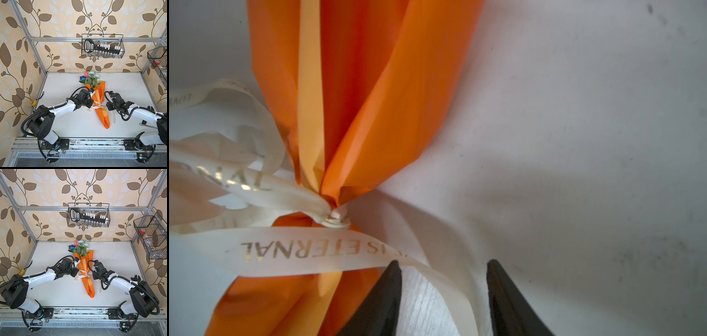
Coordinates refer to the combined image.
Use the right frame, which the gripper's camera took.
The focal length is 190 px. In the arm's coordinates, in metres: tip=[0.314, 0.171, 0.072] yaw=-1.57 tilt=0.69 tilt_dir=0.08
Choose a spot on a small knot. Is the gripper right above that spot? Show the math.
Small knot: pixel (337, 220)
Spot straight below the gripper: (446, 247)
Offset right in the picture ≈ -0.070 m
Offset up in the picture ≈ 0.021 m
Picture right, in the arm's axes = (cos(yaw), sin(yaw)) = (cos(-1.57), sin(-1.57)) = (0.001, -1.000)
Picture up, in the arm's axes = (-sin(yaw), cos(yaw)) = (1.000, 0.001)
Move = offset right × picture right + offset up × picture up = -0.070 × (0.001, -1.000) + 0.021 × (1.000, 0.001) = (0.021, 0.070) m
Target = tip + move = (0.314, 0.171) + (0.021, 0.070) = (0.335, 0.241) m
Distance to move = √(0.021² + 0.070²) = 0.073 m
Lined up (within 0.02 m)? 0.073 ≥ 0.02, so no
